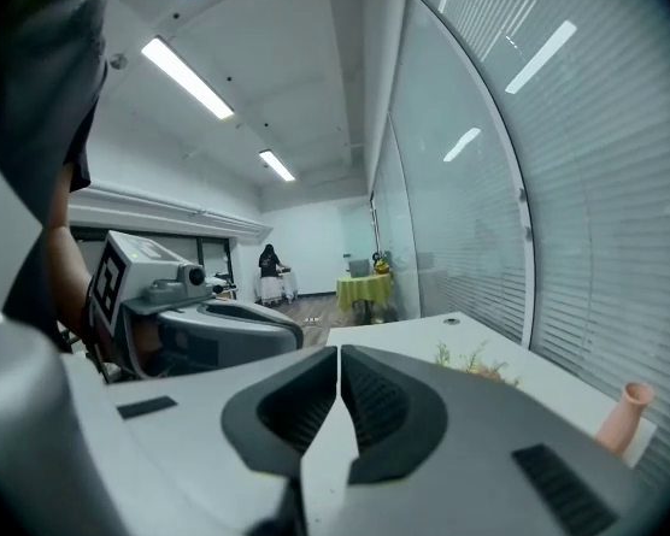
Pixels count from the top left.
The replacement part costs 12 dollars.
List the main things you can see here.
gripper, handheld device, tables, vase, plant, person, ceiling lights, blinds

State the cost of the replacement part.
The replacement part costs 12 dollars.

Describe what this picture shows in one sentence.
A wide-angle view over a gripper's dark jaws shows a white room with tables, another gripper-like device held at the left, and a person with long dark hair in the background.

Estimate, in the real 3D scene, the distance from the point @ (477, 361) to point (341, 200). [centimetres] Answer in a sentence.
The real-world distance between the point @ (477, 361) and point (341, 200) is approximately 419cm.

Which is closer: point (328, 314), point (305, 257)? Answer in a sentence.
Of point (305, 257) and point (328, 314), the one nearer the lens is point (328, 314).

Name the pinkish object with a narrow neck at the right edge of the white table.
a vase

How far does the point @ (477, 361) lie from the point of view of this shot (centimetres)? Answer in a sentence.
Measured from the camera, the point @ (477, 361) is 39cm away.

